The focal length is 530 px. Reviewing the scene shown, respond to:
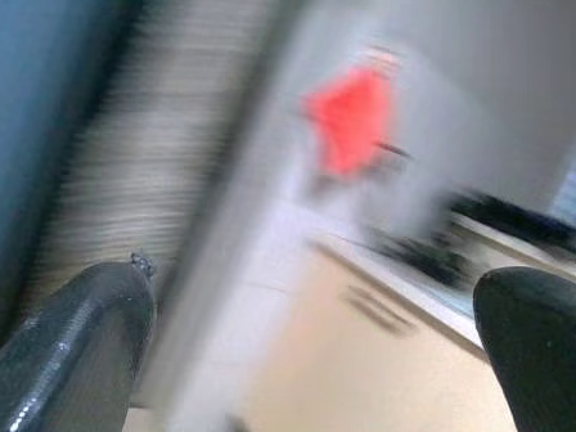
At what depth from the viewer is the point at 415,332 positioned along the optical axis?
92.2 centimetres

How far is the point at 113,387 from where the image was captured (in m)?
0.077

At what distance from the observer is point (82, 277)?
8.1 cm

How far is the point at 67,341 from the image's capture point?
65mm

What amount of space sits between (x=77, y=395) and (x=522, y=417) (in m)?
0.069

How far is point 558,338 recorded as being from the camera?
3.00 inches

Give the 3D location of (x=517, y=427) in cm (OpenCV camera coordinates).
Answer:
(3.9, 3.6, 8.8)

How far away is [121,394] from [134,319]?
0.012 metres

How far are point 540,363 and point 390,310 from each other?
2.903 feet

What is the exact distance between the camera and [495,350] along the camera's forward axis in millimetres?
94

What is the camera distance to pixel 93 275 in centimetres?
8.1

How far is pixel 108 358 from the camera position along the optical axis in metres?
0.073

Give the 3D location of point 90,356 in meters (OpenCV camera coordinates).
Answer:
(-0.026, 0.019, 0.068)

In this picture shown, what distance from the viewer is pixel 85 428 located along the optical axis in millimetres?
67

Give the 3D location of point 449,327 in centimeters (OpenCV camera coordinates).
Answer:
(27.7, 19.3, 90.3)
